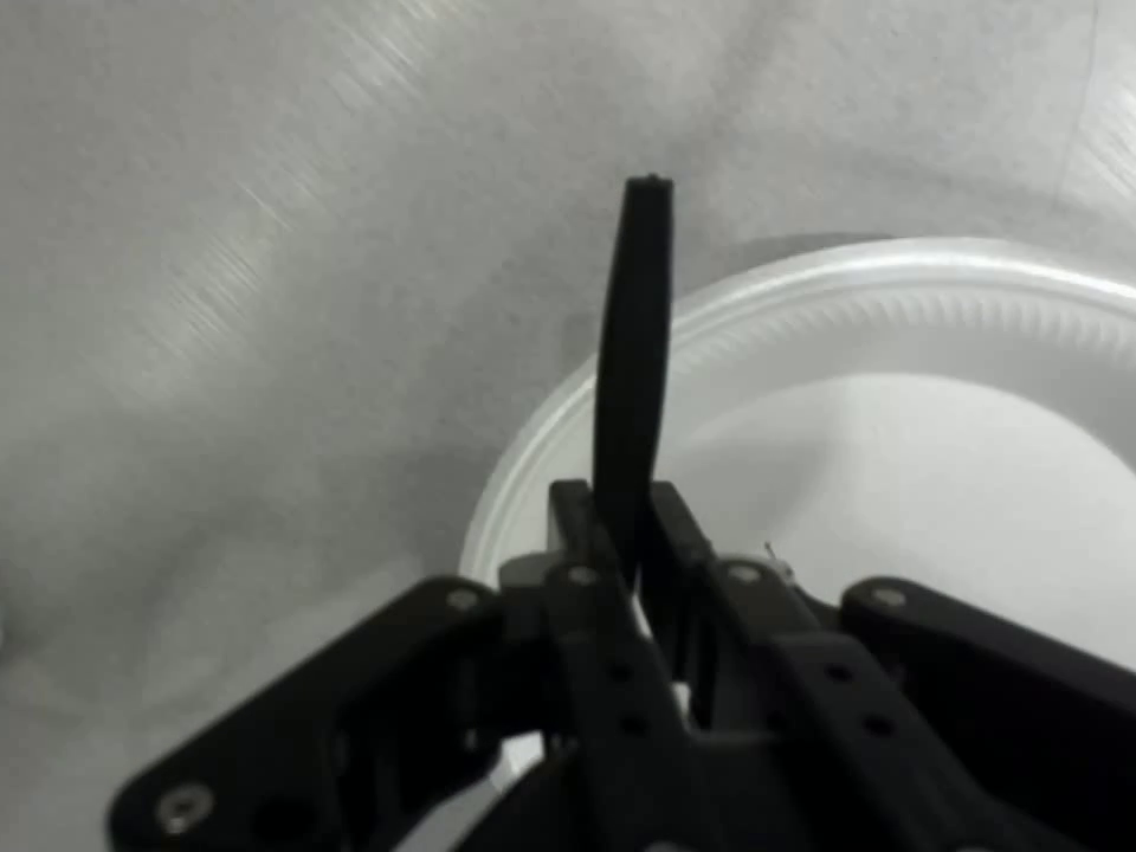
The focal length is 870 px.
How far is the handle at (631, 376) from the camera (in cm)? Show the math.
True size ≈ 1.1 cm
Opposite edges: (596, 373), (667, 380)
Apparent size = √((667 - 596)² + (380 - 373)²) = 71 px
Distance = focal length × true size / apparent size = 870 × 1.1 / 71 = 13.5 cm
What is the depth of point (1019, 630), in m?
0.113
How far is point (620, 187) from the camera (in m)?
0.230
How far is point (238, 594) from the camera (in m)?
0.295
